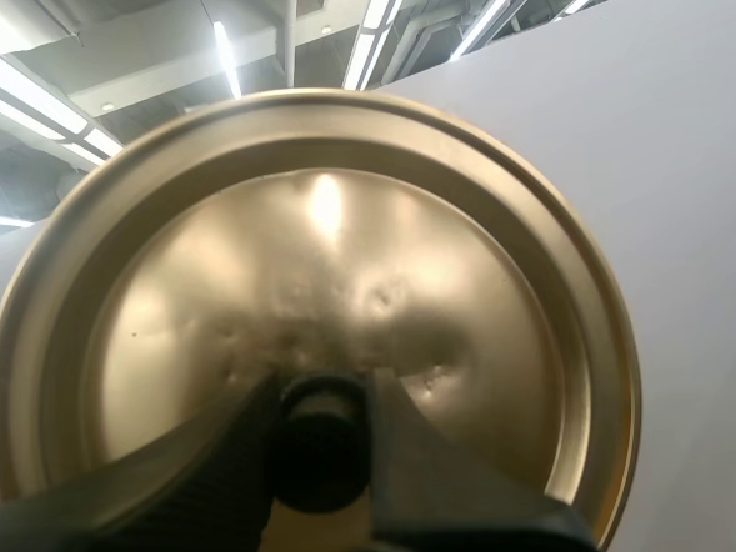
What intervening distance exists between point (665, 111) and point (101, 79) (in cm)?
294.0

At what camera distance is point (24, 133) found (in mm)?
2763

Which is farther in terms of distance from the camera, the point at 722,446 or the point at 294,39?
the point at 294,39

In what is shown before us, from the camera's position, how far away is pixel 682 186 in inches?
18.92

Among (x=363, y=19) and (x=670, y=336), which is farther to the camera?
(x=363, y=19)

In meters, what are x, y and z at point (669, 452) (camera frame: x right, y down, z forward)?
(0.303, 0.178, 0.476)

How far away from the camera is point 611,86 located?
47.8 centimetres

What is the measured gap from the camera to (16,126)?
2663 millimetres

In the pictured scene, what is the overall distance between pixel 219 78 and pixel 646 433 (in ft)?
11.181

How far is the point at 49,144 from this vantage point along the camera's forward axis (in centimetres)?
304.3

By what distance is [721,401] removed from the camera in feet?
1.592

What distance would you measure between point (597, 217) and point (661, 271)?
8.7cm

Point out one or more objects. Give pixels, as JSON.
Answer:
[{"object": "lid", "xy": [309, 266]}]

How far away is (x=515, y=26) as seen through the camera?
4.067m

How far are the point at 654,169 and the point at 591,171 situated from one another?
0.227ft

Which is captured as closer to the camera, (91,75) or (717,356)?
(717,356)

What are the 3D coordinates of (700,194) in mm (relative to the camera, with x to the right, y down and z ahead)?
(339, -84, 483)

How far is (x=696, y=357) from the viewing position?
0.480 metres
